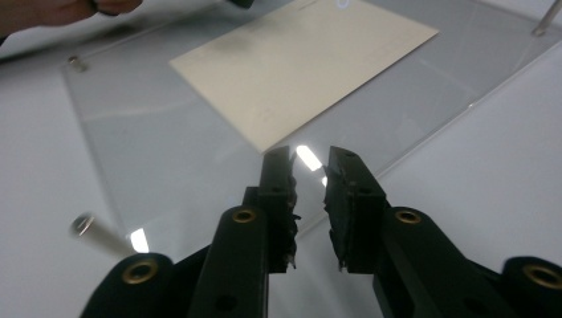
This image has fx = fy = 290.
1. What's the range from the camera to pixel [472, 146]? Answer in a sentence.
It's about 168 mm away.
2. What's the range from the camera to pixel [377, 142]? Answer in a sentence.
It's about 176 mm away.
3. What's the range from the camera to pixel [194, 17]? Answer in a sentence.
It's about 291 mm away.
